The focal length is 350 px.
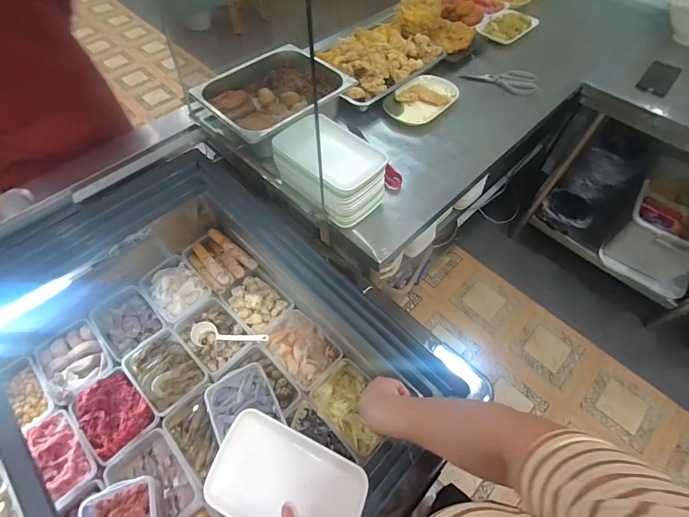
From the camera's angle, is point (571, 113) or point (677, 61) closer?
point (677, 61)

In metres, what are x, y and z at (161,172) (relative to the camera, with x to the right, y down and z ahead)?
(-0.449, -0.210, 0.847)

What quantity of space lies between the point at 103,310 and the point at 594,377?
5.301 ft

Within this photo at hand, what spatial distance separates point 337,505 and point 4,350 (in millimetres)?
809

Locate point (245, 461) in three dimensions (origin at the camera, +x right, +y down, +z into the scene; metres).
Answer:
(-0.141, 0.290, 0.496)

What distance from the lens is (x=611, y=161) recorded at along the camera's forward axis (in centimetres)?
125.6

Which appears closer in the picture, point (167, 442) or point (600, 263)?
point (167, 442)

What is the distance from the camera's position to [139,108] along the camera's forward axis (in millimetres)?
2078

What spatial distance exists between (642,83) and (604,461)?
48.23 inches

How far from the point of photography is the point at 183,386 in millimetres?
775

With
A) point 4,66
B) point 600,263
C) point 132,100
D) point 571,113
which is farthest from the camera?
point 132,100

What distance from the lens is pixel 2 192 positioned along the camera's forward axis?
0.813 metres

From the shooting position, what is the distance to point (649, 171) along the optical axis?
1292mm

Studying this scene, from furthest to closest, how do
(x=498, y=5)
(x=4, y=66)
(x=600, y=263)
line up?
(x=600, y=263)
(x=498, y=5)
(x=4, y=66)

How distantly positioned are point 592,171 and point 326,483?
4.766 ft

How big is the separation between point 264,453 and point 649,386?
142.2 centimetres

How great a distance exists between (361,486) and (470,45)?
118.7 centimetres

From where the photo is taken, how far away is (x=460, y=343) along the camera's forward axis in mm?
1376

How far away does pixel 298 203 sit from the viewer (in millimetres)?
727

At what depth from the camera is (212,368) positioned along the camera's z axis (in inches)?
32.00

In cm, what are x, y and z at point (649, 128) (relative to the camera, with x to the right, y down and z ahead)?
(93.3, -39.6, 105.9)

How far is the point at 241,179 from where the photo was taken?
2.709 ft

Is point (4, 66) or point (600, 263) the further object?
point (600, 263)
